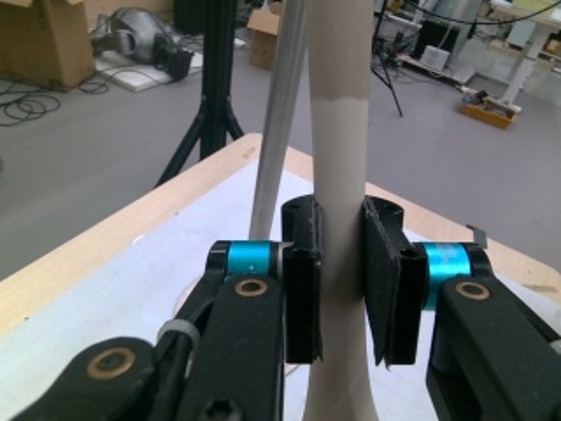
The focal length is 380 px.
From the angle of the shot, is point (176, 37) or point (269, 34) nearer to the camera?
point (176, 37)

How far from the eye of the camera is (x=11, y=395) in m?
0.321

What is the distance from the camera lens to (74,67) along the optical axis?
200.9 centimetres

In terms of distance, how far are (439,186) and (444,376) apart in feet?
6.538

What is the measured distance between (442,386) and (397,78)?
131.14 inches

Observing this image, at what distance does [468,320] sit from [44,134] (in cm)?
195.8

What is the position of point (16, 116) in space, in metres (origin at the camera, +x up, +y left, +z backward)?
(0.418, 1.170, -1.748)

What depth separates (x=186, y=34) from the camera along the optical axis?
2.917 m

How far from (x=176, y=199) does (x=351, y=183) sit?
487 mm

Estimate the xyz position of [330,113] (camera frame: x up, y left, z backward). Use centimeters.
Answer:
(2.2, -1.2, -8.7)

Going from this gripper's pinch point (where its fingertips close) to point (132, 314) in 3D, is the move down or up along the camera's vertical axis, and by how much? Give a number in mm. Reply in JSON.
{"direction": "down", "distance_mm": 98}

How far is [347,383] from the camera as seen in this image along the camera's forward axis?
0.109 m

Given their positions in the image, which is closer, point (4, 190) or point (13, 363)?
point (13, 363)

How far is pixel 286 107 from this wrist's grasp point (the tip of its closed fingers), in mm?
152

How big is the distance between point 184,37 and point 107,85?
742mm

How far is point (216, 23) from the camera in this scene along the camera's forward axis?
1.245 metres

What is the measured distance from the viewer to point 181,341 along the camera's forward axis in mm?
63

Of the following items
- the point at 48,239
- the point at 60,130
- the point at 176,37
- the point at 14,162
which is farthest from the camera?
the point at 176,37

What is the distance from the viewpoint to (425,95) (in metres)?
2.873

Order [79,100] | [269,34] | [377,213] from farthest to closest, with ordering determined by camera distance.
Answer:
[269,34] → [79,100] → [377,213]

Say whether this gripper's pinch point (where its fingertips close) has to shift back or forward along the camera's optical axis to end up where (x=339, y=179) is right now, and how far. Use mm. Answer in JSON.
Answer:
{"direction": "back", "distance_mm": 20}

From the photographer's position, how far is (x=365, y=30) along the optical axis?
0.084 metres

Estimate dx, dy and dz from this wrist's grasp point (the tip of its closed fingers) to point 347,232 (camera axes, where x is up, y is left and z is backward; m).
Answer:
(0.002, -0.001, 0.016)

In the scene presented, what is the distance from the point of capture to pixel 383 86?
284.9 centimetres

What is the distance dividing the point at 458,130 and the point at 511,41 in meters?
2.163

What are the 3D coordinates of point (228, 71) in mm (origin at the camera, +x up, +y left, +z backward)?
(499, 183, -1372)

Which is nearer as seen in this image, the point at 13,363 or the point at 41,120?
the point at 13,363
